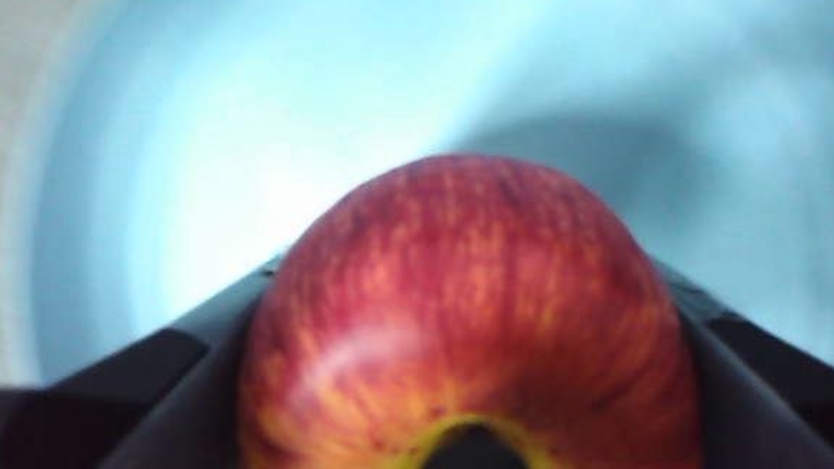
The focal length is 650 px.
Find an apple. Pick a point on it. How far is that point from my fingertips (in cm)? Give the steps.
Where the fingertips would meet: pixel (463, 268), depth: about 13.4 cm
Apple: pixel (470, 292), depth: about 7.9 cm
Ahead = object depth - fingertip depth = 7.9 - 13.4 = -5.5 cm
Right of the fingertips: about 0.1 cm
Down from the fingertips: about -0.8 cm
Distance = sqrt(ahead^2 + right^2 + down^2) = sqrt((-5.5)^2 + 0.1^2 + (-0.8)^2) = 5.6 cm
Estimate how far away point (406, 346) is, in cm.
7.7
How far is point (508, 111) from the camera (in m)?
0.16
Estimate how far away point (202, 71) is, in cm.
15.9
